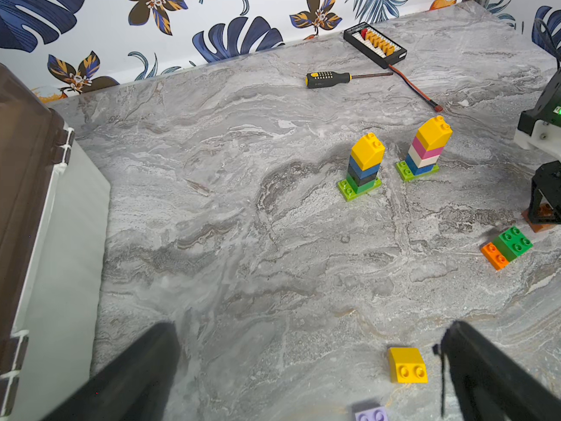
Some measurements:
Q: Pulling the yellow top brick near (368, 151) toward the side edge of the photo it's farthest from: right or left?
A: left
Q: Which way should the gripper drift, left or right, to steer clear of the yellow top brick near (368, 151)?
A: left
